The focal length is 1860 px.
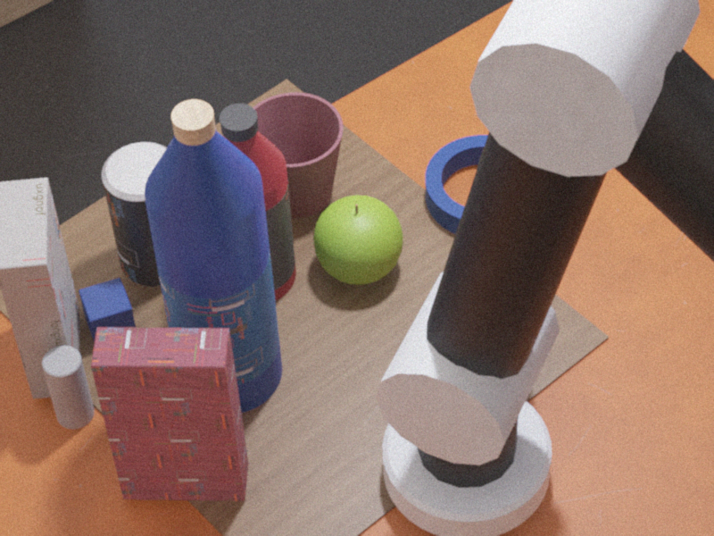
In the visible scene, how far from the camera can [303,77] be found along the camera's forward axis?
2.959 m

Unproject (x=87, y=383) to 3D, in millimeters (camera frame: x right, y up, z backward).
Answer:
(-220, -94, -1513)

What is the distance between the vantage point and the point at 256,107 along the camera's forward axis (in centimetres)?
164.3

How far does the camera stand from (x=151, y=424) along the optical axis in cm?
140.4

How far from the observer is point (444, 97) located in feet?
5.783

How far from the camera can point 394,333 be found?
158.4 centimetres

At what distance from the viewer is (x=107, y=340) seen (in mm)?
1362

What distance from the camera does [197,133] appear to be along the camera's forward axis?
131.8cm

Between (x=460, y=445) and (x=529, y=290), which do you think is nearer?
(x=529, y=290)

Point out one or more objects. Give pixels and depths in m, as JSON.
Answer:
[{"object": "bottle", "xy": [216, 247], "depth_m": 1.371}, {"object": "box", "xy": [171, 412], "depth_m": 1.390}]

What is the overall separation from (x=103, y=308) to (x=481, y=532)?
0.375m

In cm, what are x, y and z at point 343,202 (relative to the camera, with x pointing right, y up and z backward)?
(-1.2, 5.6, -159.1)

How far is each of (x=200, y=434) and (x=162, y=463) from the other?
5.2cm

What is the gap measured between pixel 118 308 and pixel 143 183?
0.110 m

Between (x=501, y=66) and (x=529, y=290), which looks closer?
(x=501, y=66)

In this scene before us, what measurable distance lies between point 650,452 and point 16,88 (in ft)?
5.617

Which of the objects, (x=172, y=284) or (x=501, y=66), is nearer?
(x=501, y=66)

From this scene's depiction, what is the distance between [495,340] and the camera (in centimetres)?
128.3
